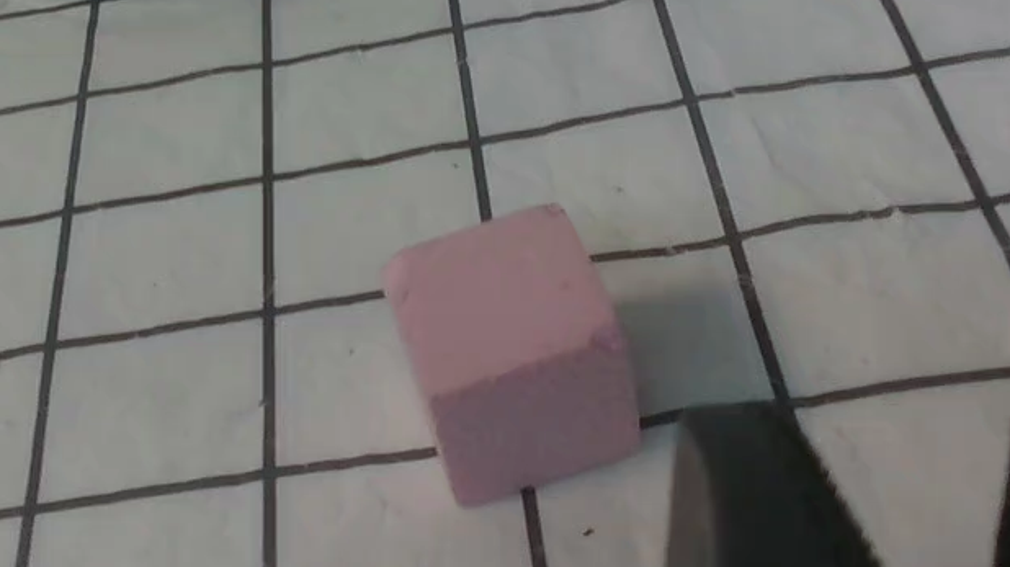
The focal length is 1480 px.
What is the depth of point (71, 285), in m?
0.328
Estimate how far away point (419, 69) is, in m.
0.352
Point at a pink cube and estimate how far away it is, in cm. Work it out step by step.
Position in the image: (515, 352)
Edges: (474, 226), (561, 480)
Span in pixels = sqrt((561 - 474)**2 + (480 - 226)**2) = 268 px
Real span ~ 4.8 cm
Depth = focal length * real span / span in pixels = 1480 * 4.8 / 268 = 26.5 cm
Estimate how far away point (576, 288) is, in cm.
25.0
